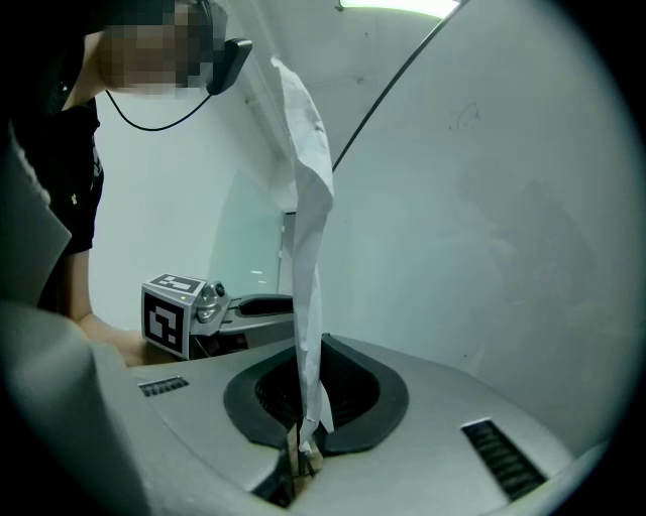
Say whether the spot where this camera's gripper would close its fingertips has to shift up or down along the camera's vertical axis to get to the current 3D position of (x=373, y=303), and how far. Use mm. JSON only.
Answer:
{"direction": "down", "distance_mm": 28}

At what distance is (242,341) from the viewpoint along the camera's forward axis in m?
0.14

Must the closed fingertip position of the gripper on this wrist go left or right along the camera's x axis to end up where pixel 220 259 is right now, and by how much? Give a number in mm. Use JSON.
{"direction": "left", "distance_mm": 867}

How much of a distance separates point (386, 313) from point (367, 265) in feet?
0.31

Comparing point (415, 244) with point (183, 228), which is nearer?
point (415, 244)

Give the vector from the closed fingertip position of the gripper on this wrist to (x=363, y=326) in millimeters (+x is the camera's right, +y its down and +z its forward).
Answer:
(82, 77, 156)

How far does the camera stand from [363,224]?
30.1 cm

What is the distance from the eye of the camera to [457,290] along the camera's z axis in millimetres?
125

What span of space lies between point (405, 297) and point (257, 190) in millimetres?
1931

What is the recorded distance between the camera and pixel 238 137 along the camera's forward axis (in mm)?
1398

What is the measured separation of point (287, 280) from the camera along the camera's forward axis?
1849mm

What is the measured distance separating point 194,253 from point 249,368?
1.29 meters

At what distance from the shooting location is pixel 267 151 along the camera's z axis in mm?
1980

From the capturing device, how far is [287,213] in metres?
2.06

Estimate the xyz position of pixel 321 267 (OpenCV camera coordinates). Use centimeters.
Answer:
(-0.7, 3.9, 52.2)

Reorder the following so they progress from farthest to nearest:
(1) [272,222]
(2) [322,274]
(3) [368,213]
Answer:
(1) [272,222] → (2) [322,274] → (3) [368,213]

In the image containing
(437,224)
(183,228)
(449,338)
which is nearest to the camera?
(449,338)

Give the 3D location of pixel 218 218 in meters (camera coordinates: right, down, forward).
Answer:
(-0.925, -0.337, 1.171)

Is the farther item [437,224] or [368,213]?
[368,213]

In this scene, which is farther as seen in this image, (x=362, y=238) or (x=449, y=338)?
(x=362, y=238)

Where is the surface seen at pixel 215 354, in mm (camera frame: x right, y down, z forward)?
(-115, 105, 125)

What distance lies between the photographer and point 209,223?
1084 mm

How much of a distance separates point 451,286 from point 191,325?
26.3 centimetres

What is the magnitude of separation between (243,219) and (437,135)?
1632 millimetres

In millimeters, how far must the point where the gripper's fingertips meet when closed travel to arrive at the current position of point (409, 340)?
146

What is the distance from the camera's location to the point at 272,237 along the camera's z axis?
1833 mm
